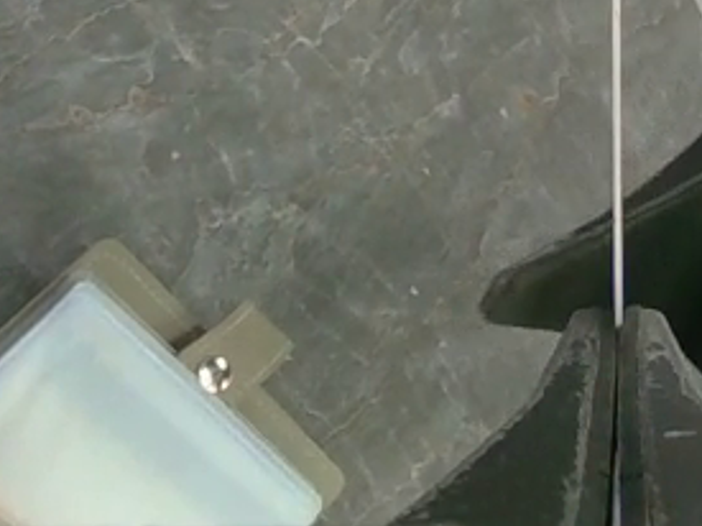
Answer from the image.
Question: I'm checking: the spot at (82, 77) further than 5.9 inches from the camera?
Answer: Yes

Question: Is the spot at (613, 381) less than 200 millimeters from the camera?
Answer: Yes

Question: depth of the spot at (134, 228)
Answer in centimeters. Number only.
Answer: 36.9

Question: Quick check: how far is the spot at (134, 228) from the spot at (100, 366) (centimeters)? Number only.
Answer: 6.7

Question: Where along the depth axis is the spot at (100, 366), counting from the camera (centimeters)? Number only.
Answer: 31.4

